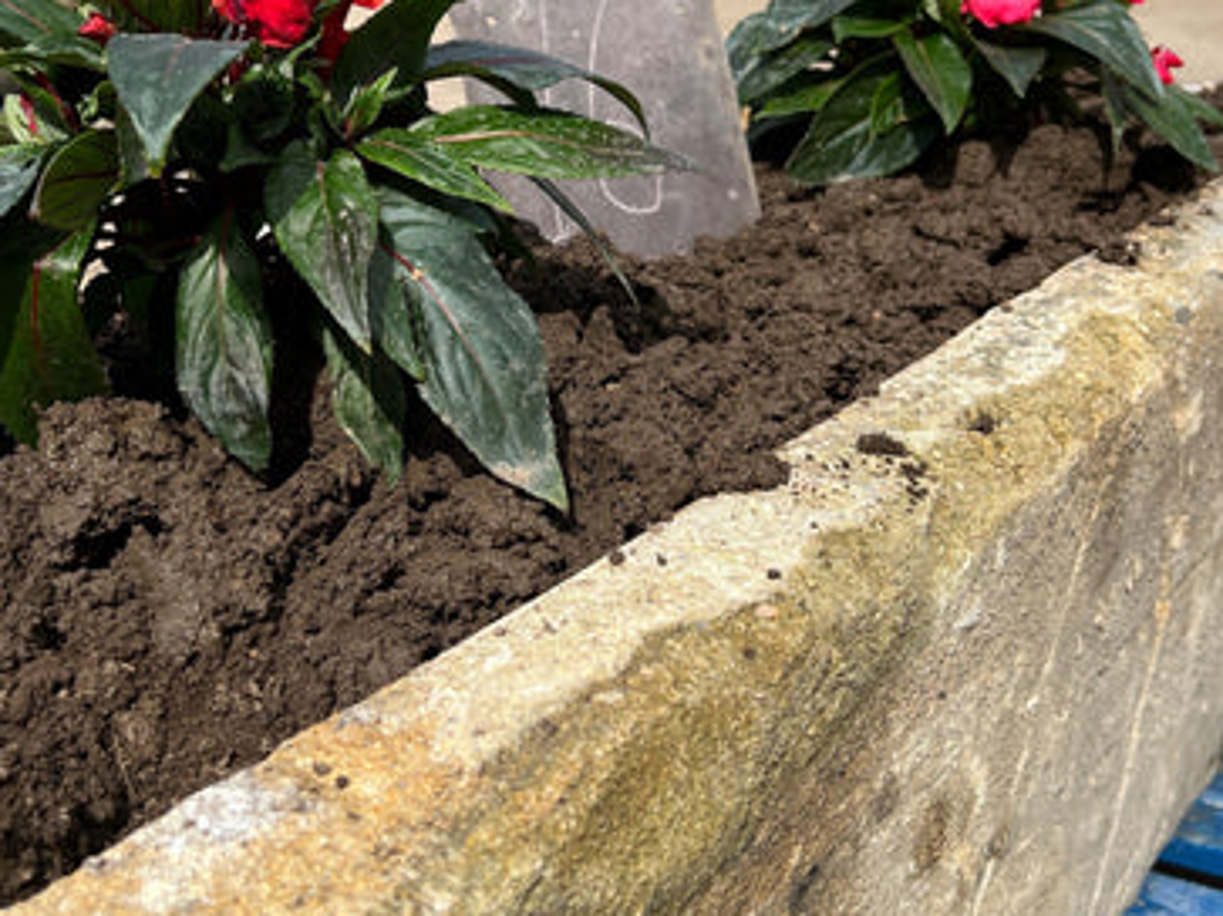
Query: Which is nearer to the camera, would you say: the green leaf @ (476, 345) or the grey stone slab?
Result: The green leaf.
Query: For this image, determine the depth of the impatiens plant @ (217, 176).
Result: About 92.2 centimeters.
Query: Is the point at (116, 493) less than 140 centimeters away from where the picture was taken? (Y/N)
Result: Y.
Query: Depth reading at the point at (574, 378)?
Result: About 98.1 centimeters.
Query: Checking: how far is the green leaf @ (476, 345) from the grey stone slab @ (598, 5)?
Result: About 40.0 centimeters.
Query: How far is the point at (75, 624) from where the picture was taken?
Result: About 84.5 centimeters.
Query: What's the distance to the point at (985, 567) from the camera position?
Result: About 89.4 centimeters.
